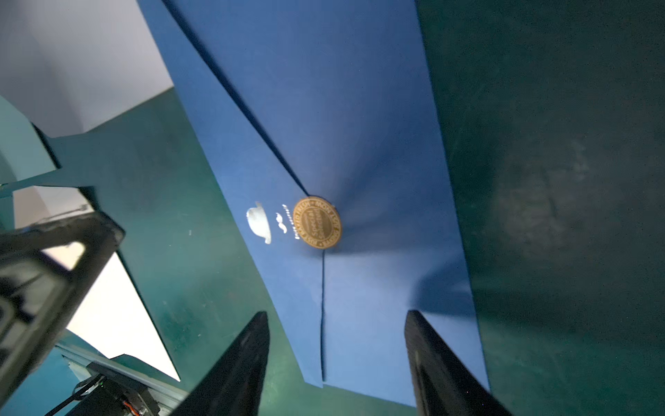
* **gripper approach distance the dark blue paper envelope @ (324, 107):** 32 millimeters
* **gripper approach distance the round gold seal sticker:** 31 millimeters
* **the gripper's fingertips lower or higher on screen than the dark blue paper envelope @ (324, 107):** lower
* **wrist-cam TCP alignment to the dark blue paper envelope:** 4 millimeters to the left and 76 millimeters up
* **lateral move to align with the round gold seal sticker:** 8 millimeters to the left
